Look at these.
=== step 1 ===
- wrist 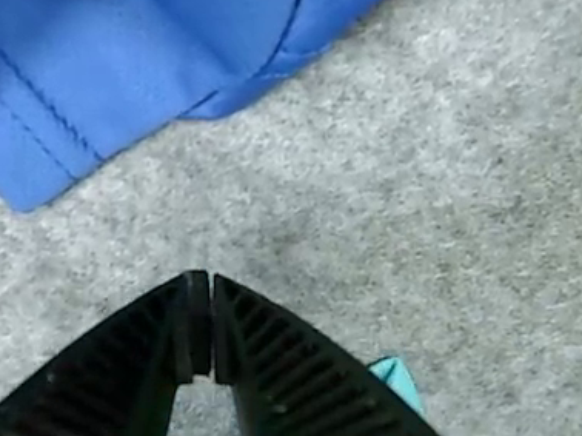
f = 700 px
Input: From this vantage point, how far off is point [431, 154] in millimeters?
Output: 141 millimetres from the camera.
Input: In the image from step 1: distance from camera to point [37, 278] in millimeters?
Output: 142 millimetres from the camera.
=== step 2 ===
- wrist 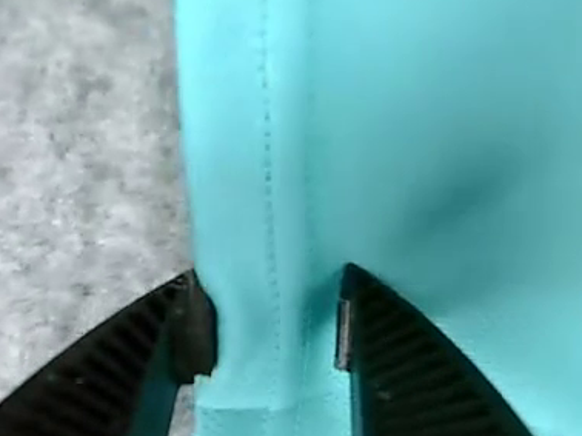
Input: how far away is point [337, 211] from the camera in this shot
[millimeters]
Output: I'd say 116 millimetres.
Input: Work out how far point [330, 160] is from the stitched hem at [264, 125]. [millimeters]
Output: About 13 millimetres.
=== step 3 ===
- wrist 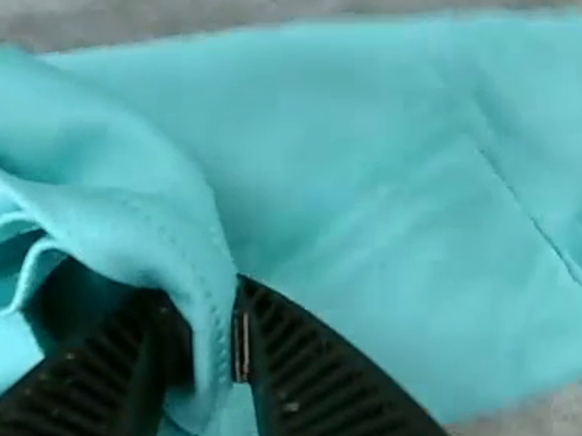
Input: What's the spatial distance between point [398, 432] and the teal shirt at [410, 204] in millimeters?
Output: Roughly 122 millimetres in a straight line.
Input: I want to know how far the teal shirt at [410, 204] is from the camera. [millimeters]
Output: Close to 207 millimetres.
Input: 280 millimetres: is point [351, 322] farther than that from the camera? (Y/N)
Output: N.
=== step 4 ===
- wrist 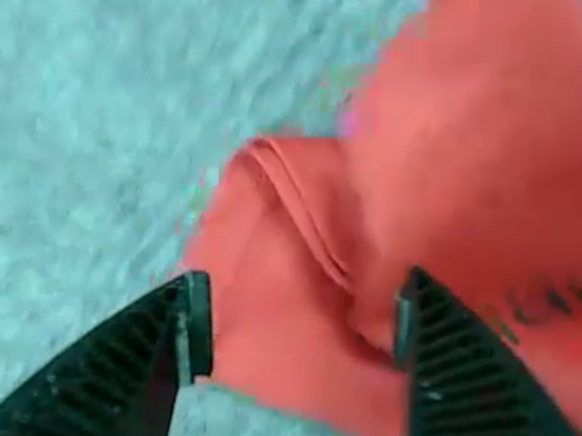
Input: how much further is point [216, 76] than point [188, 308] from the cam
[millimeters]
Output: Depth difference is 64 millimetres.
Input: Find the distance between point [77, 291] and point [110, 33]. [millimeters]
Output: Best guess: 71 millimetres.
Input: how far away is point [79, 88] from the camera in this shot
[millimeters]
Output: Somewhere near 184 millimetres.
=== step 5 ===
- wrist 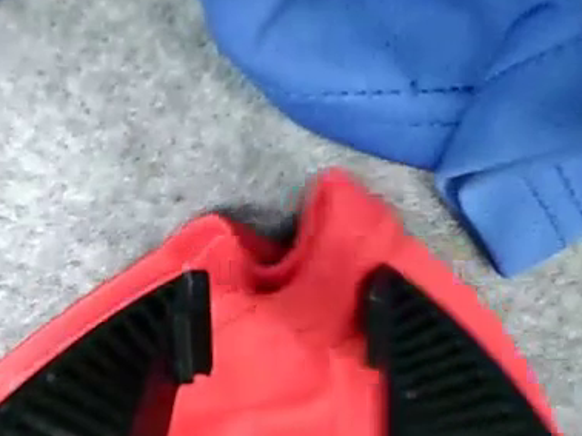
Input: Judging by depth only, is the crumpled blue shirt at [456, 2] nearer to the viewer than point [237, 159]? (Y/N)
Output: Y.
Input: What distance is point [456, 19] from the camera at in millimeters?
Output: It's 107 millimetres away.
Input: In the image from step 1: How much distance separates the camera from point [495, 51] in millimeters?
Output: Its depth is about 133 millimetres.
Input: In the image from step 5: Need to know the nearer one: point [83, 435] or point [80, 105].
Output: It looks like point [83, 435] is nearer.
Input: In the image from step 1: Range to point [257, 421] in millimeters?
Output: 95 millimetres.
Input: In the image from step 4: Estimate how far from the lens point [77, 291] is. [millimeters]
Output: That's 190 millimetres.
